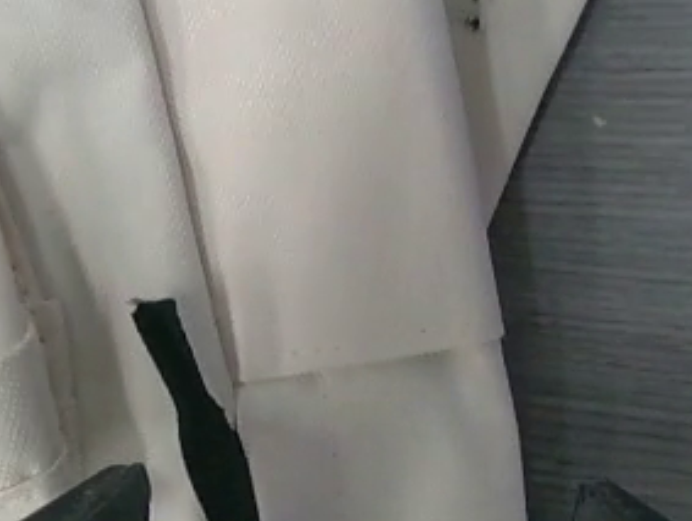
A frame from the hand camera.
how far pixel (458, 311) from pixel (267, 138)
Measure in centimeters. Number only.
4.2
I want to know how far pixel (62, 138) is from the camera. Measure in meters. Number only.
0.160
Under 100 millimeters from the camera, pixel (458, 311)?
no
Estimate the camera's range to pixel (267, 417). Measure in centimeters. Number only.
16.1
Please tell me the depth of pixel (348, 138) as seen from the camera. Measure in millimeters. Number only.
159
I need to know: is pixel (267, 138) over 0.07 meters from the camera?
yes
